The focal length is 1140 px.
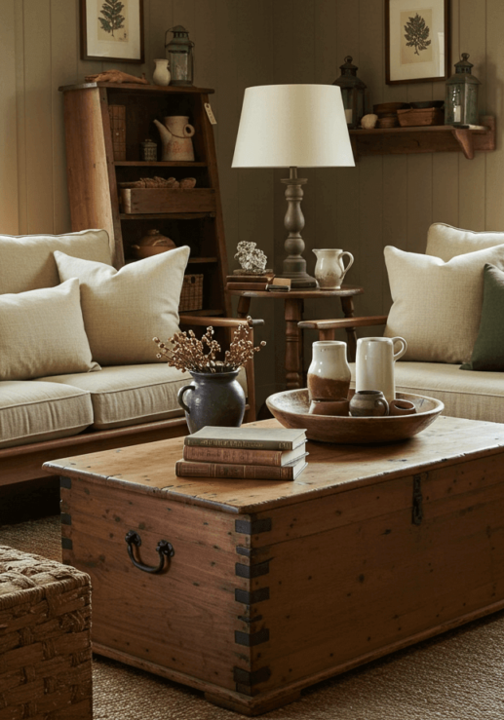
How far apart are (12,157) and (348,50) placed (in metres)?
1.85

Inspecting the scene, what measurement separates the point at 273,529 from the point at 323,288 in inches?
107

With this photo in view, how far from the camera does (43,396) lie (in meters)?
3.82

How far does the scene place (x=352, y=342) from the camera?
17.5ft

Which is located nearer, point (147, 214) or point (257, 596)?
point (257, 596)

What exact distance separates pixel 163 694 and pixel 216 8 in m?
4.11

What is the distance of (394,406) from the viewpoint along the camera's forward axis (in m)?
3.05

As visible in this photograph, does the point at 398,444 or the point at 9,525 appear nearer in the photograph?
the point at 398,444

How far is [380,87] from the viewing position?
5650mm

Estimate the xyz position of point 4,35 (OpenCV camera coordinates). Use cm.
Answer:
(-108, -142, 493)

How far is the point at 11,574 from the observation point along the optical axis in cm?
224

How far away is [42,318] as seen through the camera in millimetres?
4151

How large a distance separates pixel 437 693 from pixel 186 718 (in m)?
0.56

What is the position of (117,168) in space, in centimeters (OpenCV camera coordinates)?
(-62, -89, 527)

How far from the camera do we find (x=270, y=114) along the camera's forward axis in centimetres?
477

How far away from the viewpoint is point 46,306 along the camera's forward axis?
165 inches

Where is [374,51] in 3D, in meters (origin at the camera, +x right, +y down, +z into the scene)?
(0.61, -1.54, 5.65)

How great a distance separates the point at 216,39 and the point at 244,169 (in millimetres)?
699

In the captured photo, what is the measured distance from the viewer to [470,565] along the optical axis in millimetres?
2966

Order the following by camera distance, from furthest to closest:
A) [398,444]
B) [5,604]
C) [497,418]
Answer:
[497,418], [398,444], [5,604]

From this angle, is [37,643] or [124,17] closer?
[37,643]

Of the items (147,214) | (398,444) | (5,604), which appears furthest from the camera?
(147,214)

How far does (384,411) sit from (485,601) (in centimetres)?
57
